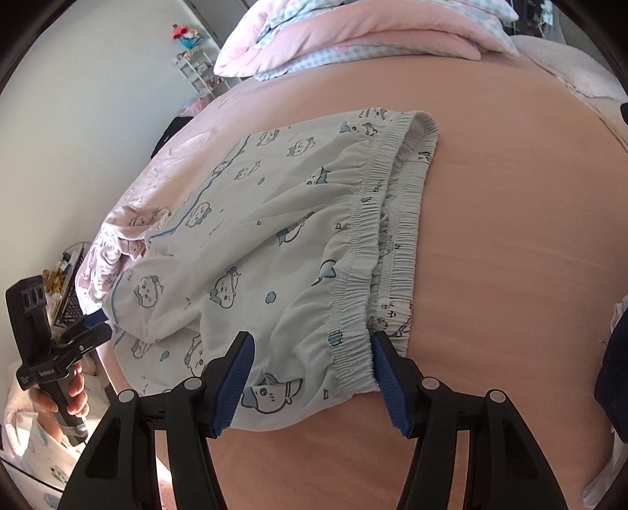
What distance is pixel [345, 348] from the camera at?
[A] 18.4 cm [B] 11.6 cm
B

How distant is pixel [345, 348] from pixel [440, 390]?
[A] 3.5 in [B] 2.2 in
B

